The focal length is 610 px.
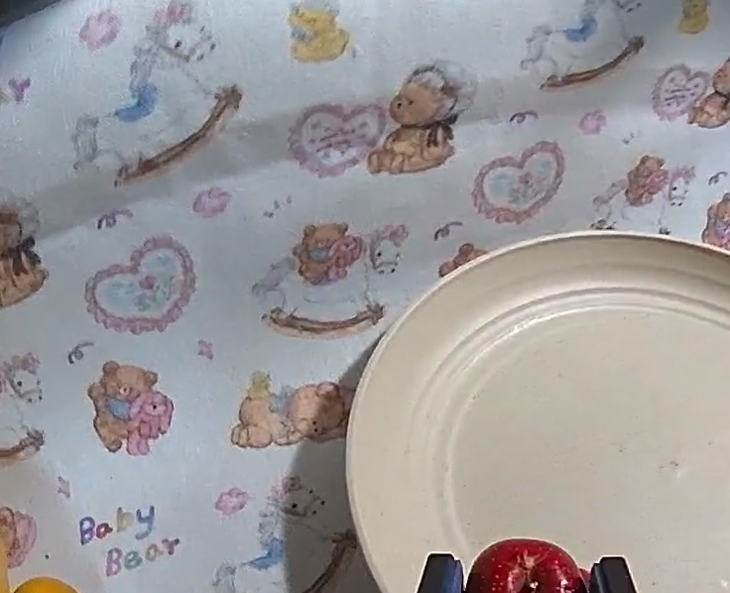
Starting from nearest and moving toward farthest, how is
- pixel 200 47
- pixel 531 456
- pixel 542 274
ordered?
pixel 200 47 → pixel 531 456 → pixel 542 274

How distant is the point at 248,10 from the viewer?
0.147 meters

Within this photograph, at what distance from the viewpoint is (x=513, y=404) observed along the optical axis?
19.2cm

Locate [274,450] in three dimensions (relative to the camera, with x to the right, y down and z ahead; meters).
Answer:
(-0.032, 0.050, 0.200)

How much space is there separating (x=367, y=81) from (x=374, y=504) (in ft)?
0.384

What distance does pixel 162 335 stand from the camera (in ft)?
0.649

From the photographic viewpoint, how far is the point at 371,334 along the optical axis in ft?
0.726

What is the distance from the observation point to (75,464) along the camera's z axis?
198 mm

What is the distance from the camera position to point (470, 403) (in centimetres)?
19.2

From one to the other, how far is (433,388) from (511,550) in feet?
0.267

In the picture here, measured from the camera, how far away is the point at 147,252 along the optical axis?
180 millimetres

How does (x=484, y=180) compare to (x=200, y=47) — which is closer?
(x=200, y=47)

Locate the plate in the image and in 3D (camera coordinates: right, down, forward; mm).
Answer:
(622, 310), at (96, 4, 215)

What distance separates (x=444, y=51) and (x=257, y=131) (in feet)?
0.190

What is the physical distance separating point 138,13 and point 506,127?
0.122m

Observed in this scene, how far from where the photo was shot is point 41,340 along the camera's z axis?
0.180 m

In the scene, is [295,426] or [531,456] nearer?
[531,456]

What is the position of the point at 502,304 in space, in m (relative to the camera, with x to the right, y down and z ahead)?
(0.049, 0.003, 0.215)
